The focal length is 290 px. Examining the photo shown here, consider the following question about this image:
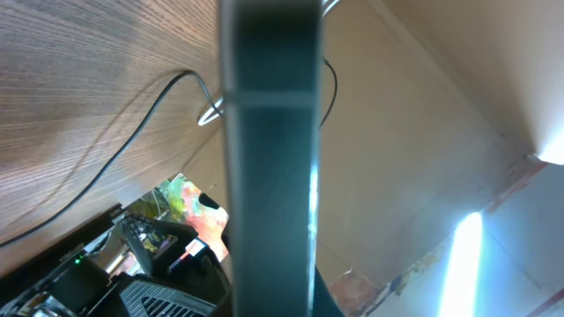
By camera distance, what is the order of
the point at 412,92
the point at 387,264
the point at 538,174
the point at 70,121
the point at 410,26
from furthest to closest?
the point at 538,174 → the point at 387,264 → the point at 412,92 → the point at 410,26 → the point at 70,121

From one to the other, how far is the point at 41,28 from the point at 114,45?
0.05 m

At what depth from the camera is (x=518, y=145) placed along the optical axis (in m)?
0.85

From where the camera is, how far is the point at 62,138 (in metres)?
0.19

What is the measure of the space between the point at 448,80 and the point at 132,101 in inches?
33.56

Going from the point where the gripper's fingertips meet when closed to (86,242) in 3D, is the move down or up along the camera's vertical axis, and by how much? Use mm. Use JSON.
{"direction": "down", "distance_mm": 89}

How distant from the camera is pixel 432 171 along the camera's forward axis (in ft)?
2.86

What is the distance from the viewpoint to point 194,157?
2.962 feet

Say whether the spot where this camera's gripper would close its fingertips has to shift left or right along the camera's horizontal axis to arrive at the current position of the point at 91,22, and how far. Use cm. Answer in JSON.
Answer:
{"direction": "left", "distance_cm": 9.0}

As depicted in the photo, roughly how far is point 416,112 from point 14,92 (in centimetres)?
87.9

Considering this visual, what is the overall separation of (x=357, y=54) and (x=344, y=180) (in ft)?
1.22

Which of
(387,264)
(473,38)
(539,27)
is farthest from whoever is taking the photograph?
(387,264)

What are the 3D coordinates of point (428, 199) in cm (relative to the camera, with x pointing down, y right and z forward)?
(12.6, 46.0, 89.5)

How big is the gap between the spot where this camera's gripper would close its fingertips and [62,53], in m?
0.14

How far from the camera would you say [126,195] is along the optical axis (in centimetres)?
52.1

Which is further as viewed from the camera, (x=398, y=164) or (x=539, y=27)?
(x=398, y=164)

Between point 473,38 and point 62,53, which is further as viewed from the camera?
point 473,38

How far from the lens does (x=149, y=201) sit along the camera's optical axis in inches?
87.69

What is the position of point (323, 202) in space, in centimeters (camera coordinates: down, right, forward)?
(13.5, 13.1, 90.8)

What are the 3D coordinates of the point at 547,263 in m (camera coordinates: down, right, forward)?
(0.796, 2.025, 2.162)

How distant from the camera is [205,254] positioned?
311mm

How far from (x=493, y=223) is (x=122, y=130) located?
9.642 feet

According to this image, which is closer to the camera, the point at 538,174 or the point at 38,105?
the point at 38,105

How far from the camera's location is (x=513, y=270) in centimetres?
224.7

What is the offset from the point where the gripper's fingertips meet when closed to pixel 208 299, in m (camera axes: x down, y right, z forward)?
(0.072, -0.055, 0.119)

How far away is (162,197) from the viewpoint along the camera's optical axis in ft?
7.70

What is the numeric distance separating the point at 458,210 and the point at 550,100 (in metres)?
0.41
